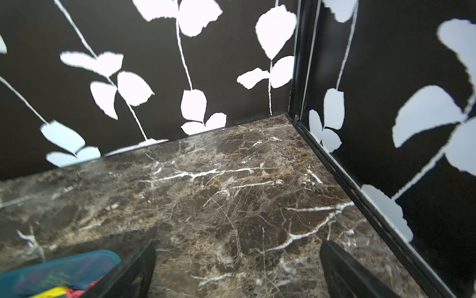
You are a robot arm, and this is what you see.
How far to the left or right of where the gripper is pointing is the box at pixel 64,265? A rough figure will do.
Should be 249 mm left.
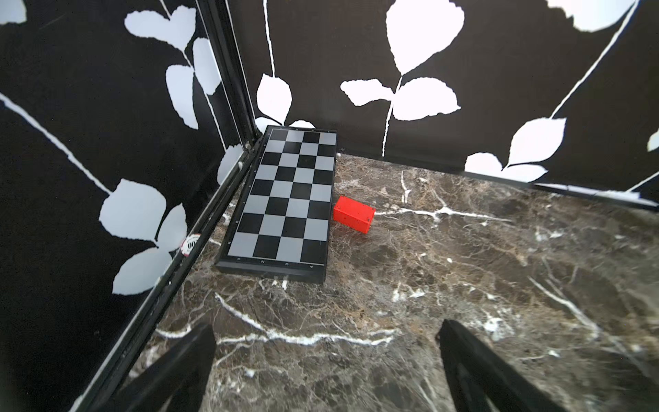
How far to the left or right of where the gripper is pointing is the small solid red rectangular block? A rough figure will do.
Should be 45 mm right.
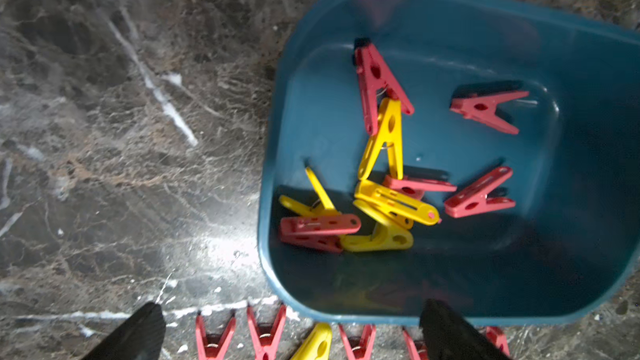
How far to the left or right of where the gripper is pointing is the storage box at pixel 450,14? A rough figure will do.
Should be 81 mm right.
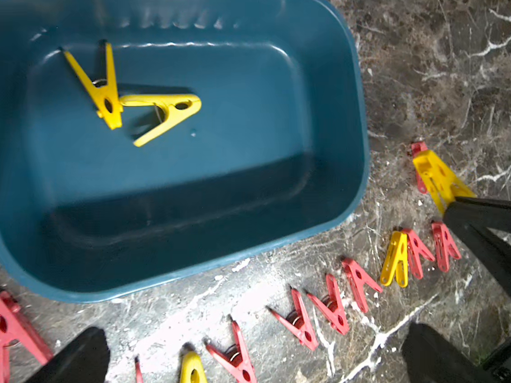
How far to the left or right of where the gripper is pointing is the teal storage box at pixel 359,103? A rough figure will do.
Should be 84 mm right.
